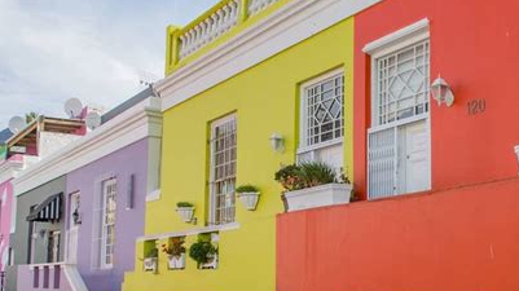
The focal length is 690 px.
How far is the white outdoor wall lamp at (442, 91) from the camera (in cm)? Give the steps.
Edge pixels: (440, 76), (440, 106)
Physical size ≈ 31.2 cm
Apparent size = 106 − 76 = 30 px
Depth = focal length × physical size ÷ apparent size = 690 × 31.2 ÷ 30 = 717.6 cm
